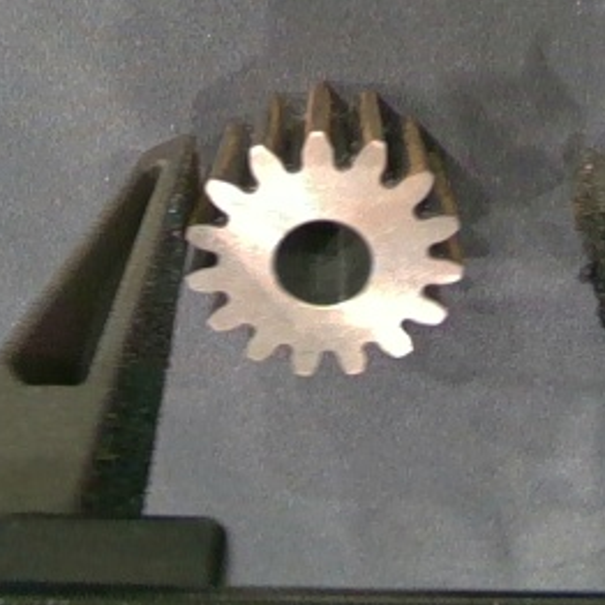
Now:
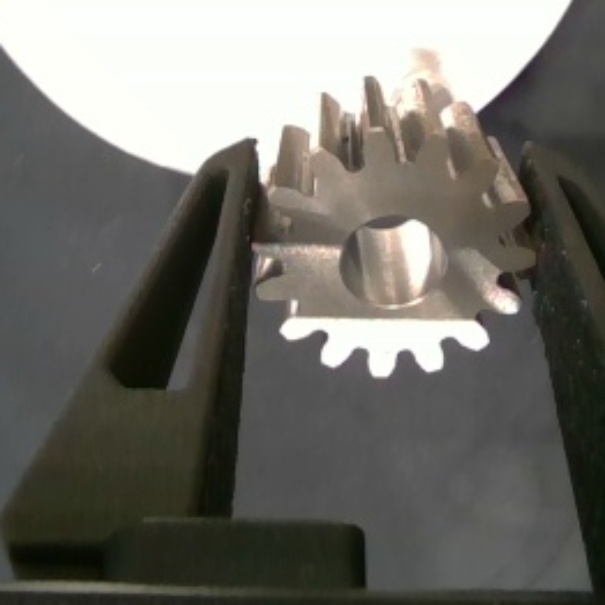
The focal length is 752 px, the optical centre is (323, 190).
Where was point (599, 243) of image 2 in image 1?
on the gripper
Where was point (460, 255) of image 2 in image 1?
moved
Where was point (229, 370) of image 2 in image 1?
on the gripper
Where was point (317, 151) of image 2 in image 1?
moved
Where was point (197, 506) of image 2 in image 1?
on the gripper
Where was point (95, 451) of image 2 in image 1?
on the gripper
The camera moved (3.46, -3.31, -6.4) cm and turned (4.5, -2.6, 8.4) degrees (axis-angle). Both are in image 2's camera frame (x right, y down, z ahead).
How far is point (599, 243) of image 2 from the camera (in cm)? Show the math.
In image 1: it moves with the camera, so can't triangulate
Estimated depth ~ 9.9 cm
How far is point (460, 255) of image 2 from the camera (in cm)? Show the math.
In image 1: it moved, so can't triangulate
Estimated depth ~ 11.0 cm
